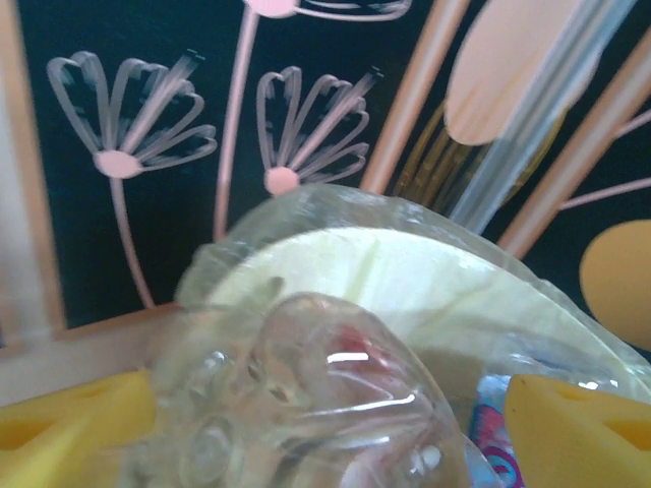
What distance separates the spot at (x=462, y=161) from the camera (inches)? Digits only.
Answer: 22.4
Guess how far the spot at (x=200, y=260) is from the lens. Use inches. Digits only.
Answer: 7.6
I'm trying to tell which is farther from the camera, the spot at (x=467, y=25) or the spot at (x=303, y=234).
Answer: spot at (x=467, y=25)
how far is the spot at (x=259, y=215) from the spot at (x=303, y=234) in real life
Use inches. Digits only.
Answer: 1.2
